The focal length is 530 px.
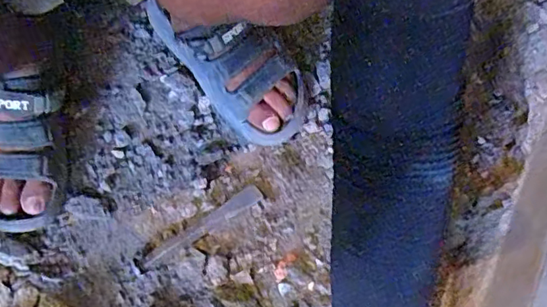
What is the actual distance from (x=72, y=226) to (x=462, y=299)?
1.477 ft

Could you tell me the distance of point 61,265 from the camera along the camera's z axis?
23.94 inches

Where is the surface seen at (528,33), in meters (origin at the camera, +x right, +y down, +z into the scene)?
(0.329, -0.155, 0.686)

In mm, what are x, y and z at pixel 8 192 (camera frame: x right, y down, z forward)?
(-295, 43, 592)

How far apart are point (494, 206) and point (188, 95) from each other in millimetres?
394

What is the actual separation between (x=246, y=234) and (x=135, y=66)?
0.265m

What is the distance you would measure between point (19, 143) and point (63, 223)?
0.107 m

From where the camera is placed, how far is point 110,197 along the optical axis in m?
0.639

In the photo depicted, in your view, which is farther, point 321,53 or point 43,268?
point 321,53

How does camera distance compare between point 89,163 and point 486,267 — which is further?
point 89,163

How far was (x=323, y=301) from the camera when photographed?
606 millimetres

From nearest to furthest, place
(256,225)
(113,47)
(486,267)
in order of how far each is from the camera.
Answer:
(486,267) < (256,225) < (113,47)

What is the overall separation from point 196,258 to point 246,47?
257 millimetres

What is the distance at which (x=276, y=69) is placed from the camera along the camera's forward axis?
0.649 meters

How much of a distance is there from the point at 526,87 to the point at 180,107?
43.4 centimetres

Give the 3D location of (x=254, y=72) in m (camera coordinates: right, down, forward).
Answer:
(-0.023, -0.097, 0.641)

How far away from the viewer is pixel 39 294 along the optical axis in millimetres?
592

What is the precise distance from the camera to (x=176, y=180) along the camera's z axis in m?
0.649

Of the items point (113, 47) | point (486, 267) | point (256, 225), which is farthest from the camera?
point (113, 47)

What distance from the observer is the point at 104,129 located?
2.179 ft

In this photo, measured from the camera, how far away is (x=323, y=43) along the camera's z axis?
0.712m

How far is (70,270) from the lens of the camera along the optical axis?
1.999 feet
